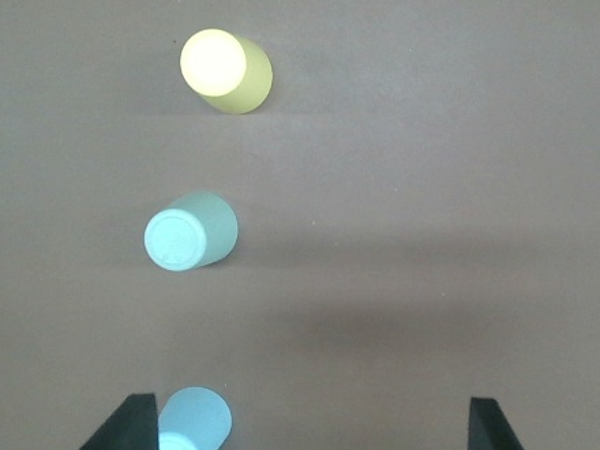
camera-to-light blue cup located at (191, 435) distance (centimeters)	52.0
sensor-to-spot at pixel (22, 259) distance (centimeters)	59.4
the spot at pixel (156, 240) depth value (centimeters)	48.3
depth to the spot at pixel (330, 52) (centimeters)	52.4
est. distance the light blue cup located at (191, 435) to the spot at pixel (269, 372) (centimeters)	10.2
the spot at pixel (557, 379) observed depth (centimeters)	54.2
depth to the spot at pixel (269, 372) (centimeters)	58.0
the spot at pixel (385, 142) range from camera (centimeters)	53.0
